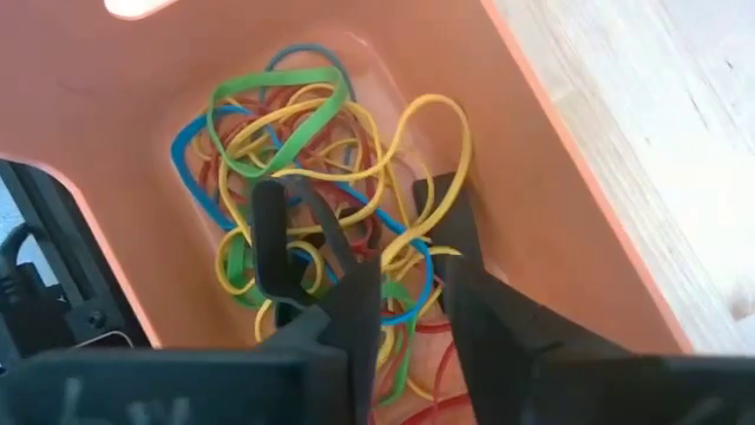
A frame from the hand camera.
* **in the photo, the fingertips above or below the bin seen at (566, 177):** below
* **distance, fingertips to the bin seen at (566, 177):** 2 in
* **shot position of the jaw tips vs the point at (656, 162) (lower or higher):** lower
